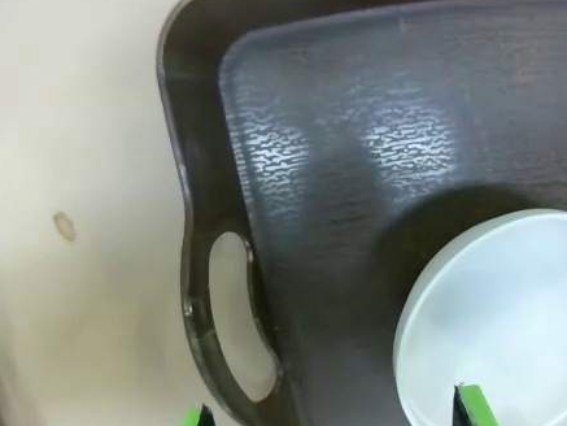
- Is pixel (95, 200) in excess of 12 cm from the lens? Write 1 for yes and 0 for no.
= 1
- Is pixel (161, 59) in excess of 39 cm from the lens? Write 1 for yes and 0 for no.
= 0
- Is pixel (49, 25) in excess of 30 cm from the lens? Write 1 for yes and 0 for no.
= 0
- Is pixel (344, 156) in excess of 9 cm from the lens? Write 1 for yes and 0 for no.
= 1
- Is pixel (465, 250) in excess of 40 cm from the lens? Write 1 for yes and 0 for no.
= 0
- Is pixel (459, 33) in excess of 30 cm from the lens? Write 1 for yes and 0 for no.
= 0
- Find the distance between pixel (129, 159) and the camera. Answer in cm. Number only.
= 19.8
